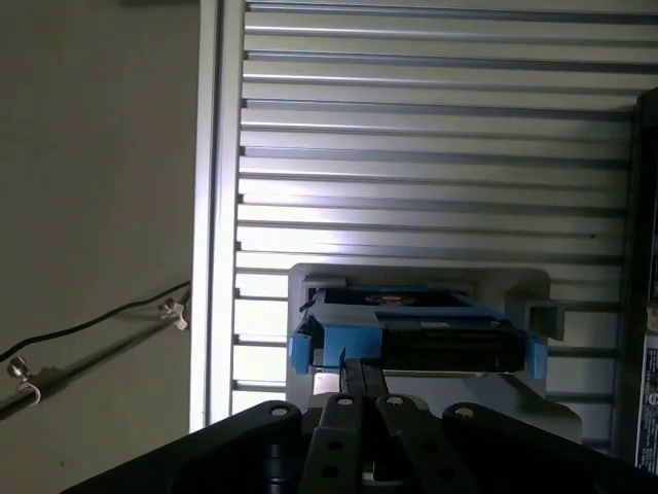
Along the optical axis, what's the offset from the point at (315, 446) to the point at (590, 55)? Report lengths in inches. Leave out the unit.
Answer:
9.7
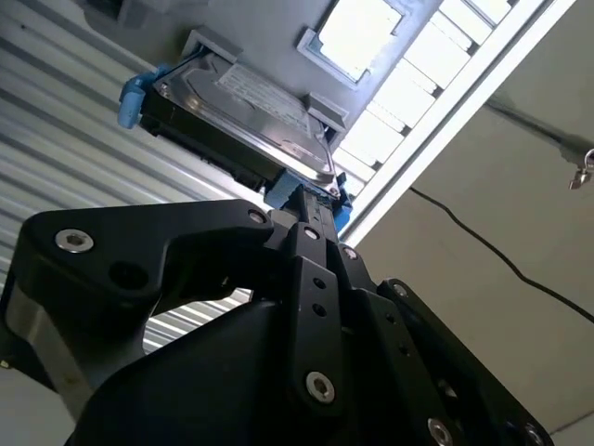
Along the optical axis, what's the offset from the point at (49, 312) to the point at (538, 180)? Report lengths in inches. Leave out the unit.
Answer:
44.9
